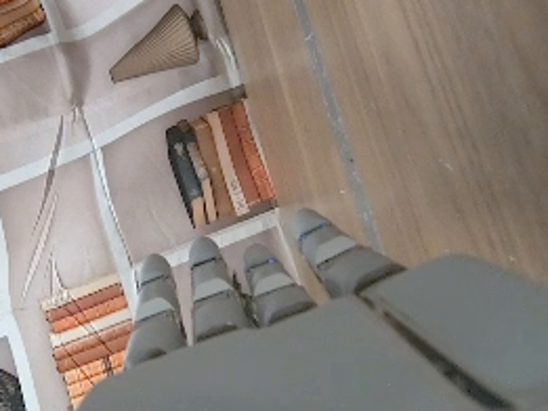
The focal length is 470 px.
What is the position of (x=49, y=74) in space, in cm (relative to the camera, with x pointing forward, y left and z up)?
(56.8, 29.6, 16.2)

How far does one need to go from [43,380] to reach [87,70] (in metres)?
0.373

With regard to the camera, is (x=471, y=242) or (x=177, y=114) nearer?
(x=471, y=242)

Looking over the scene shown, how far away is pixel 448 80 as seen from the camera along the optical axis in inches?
7.99

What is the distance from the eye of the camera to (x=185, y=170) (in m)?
0.569

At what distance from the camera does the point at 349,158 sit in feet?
1.042

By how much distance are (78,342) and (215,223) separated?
0.702 ft

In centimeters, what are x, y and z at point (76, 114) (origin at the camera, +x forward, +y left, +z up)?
(57.3, 25.8, 11.2)

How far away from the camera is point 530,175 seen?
0.177m

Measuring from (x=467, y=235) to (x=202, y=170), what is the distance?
39.5 centimetres

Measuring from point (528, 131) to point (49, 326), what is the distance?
512mm

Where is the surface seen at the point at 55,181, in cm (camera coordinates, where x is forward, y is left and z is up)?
(55.5, 28.1, 3.0)

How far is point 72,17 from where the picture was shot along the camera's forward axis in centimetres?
59.3

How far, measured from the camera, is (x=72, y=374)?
0.517m

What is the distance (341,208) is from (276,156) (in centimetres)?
16.6

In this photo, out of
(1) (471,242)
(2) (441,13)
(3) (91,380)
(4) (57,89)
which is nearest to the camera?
(2) (441,13)

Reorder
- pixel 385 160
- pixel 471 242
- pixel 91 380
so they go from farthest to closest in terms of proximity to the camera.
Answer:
pixel 91 380, pixel 385 160, pixel 471 242

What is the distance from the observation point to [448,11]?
0.192 m

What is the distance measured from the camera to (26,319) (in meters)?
0.511

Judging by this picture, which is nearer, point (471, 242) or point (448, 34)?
point (448, 34)

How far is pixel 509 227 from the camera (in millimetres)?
193

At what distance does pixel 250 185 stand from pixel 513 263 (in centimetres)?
40.8

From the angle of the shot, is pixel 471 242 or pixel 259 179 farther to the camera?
pixel 259 179
